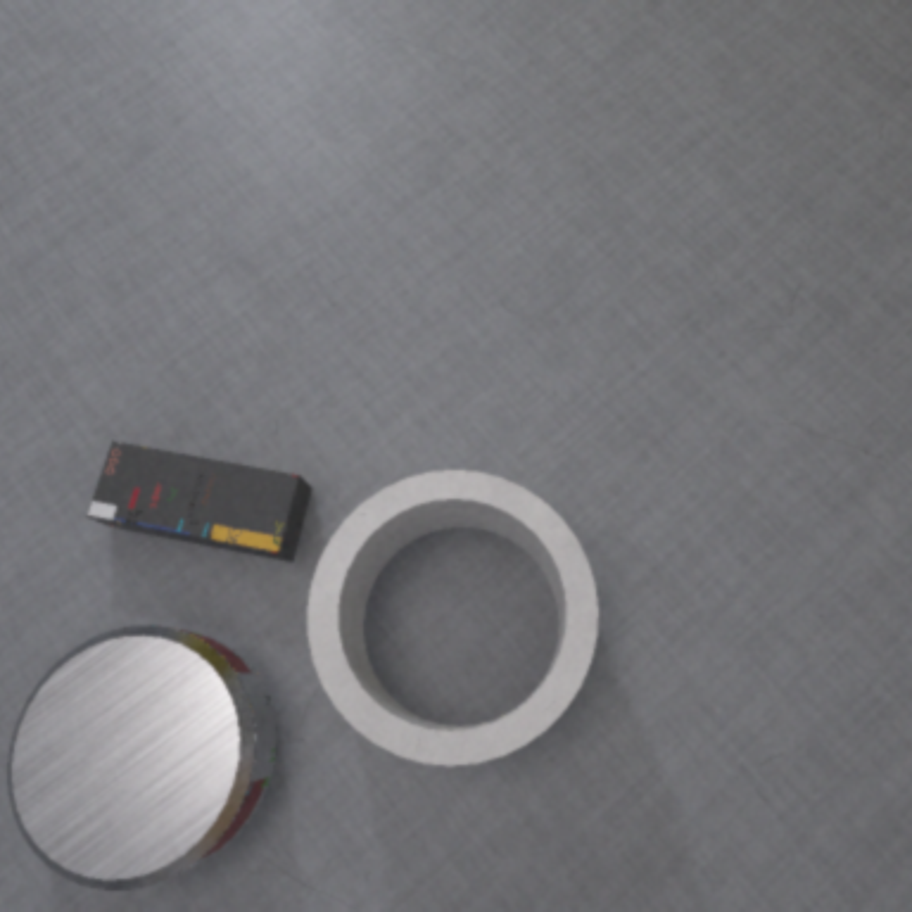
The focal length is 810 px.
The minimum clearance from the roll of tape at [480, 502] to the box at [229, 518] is 2 centimeters.
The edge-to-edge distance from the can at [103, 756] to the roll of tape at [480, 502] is 3 centimeters.
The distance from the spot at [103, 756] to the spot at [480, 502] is 15 centimeters.
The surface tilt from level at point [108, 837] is 0 deg.
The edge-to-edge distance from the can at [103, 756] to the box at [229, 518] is 3 centimeters.
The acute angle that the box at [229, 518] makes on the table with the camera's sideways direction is 12 deg.
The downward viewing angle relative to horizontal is 73 deg.
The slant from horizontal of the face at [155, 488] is 0 deg.
